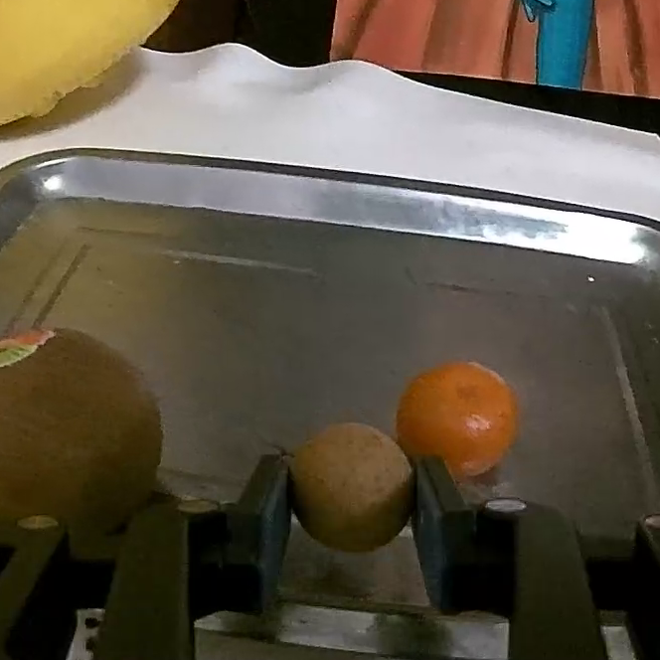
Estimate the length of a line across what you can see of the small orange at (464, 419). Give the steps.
True size ~ 3.2 cm
Edge pixels: (406, 389), (512, 445)
Size in pixels = sqrt((512 - 406)**2 + (445 - 389)**2) = 120 px
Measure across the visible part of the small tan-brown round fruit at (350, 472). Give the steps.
True size ~ 2.7 cm
Edge pixels: (344, 422), (362, 552)
Size in pixels = sqrt((362 - 344)**2 + (552 - 422)**2) = 131 px
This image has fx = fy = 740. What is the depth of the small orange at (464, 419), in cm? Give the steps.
Distance from the camera = focal length * true size / size in pixels = 740 * 3.2 / 120 = 19.7 cm
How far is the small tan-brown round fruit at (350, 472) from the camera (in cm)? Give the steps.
Distance from the camera = focal length * true size / size in pixels = 740 * 2.7 / 131 = 15.3 cm
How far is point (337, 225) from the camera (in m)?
0.301
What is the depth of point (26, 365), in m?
0.150
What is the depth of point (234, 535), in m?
0.109
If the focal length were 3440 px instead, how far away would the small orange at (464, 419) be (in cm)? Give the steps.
Distance from the camera = focal length * true size / size in pixels = 3440 * 3.2 / 120 = 91.7 cm
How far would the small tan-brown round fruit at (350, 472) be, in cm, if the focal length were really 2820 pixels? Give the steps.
Distance from the camera = focal length * true size / size in pixels = 2820 * 2.7 / 131 = 58.1 cm
